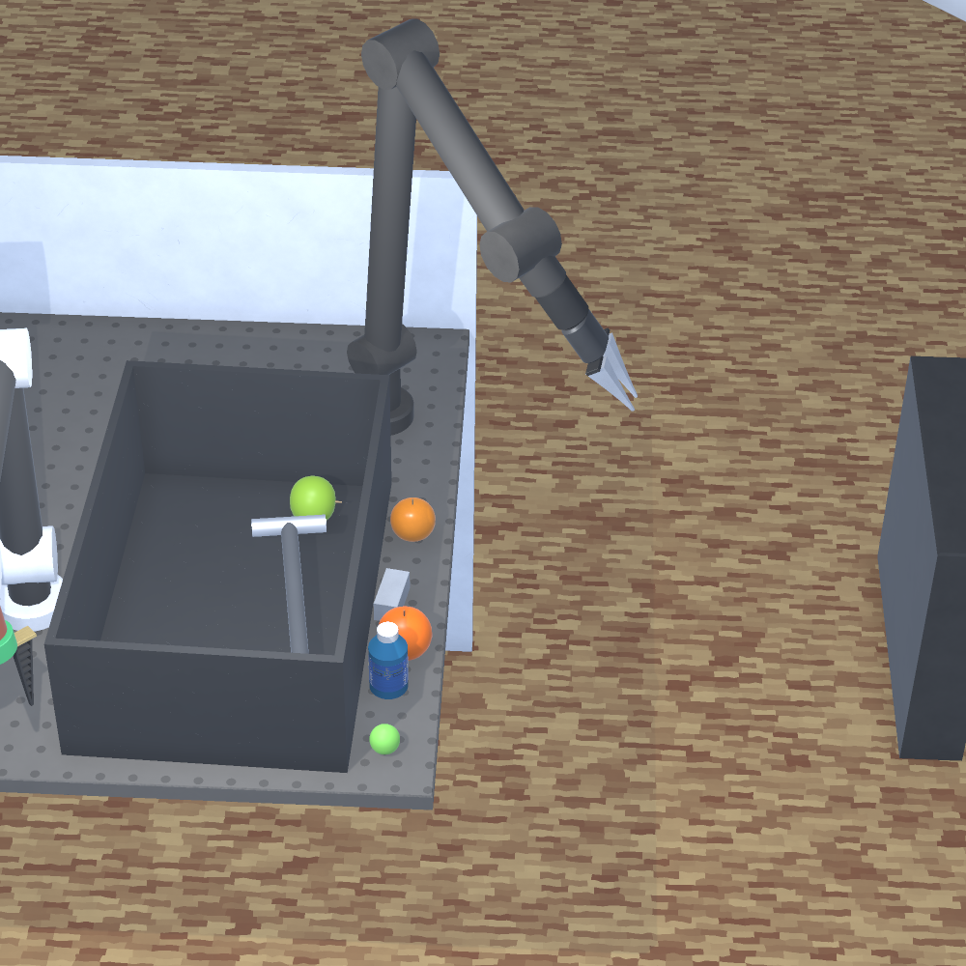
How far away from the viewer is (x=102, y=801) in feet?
14.236

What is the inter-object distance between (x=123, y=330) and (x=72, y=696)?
3.141ft

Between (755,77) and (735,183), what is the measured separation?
46.8 cm

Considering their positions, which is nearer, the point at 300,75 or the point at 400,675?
the point at 400,675

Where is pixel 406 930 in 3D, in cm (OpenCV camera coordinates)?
(-13.0, 76.0, 413.4)

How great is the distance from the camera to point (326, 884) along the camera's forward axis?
420.6cm

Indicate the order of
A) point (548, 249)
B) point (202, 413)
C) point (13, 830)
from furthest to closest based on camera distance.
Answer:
1. point (13, 830)
2. point (202, 413)
3. point (548, 249)

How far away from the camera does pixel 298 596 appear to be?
351.2 centimetres

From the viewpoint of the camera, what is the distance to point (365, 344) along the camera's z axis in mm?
3792

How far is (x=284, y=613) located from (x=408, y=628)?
21.7 centimetres

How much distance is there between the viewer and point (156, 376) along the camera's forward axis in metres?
3.683

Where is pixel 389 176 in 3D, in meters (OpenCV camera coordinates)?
(-0.136, -0.447, 3.549)

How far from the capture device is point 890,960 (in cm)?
409.8

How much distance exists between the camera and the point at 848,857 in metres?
4.262

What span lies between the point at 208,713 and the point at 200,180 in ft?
3.327

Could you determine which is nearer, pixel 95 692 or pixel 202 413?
pixel 95 692

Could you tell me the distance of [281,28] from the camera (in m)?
6.271
